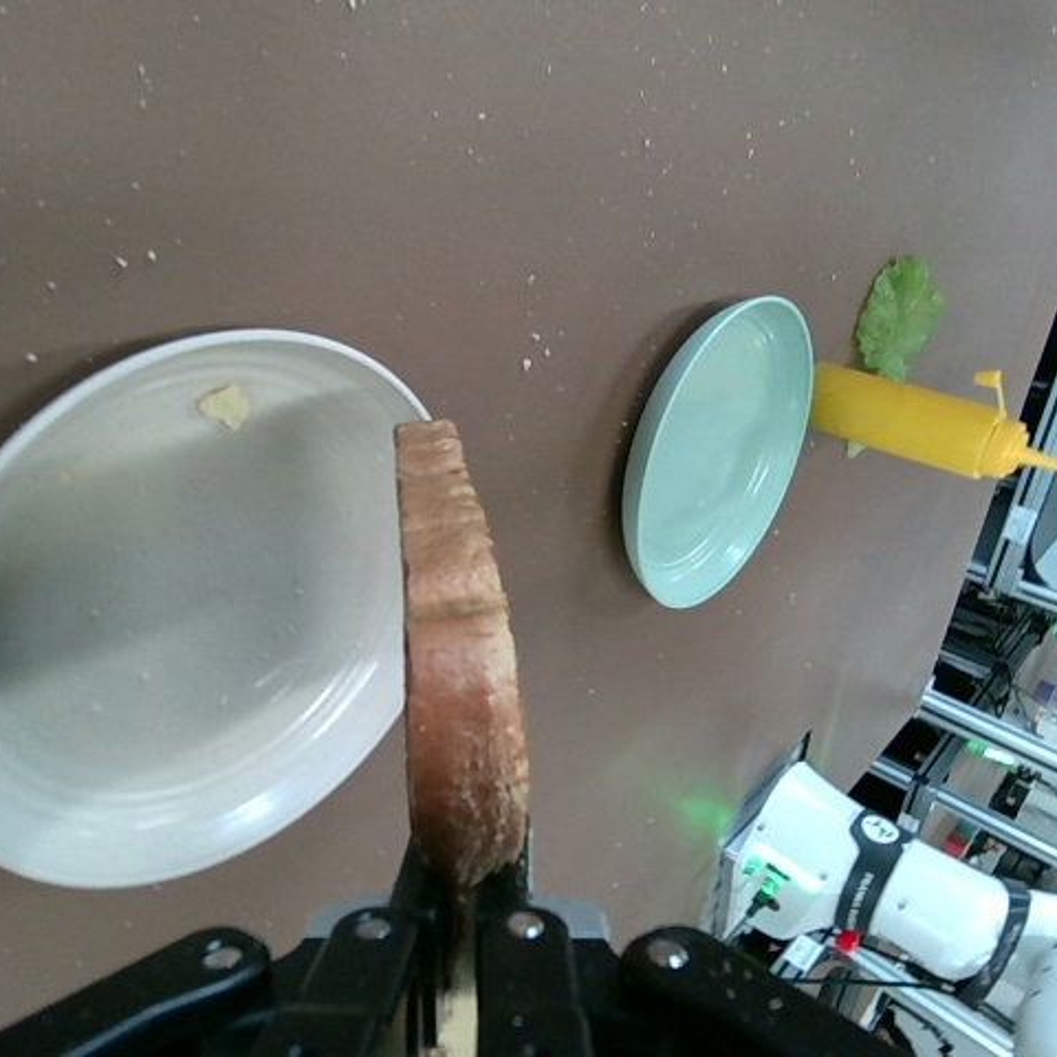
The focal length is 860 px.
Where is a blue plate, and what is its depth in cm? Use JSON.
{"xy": [718, 439], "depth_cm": 54.8}
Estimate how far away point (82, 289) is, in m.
0.239
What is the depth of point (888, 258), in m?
0.673
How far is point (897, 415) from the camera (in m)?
0.582
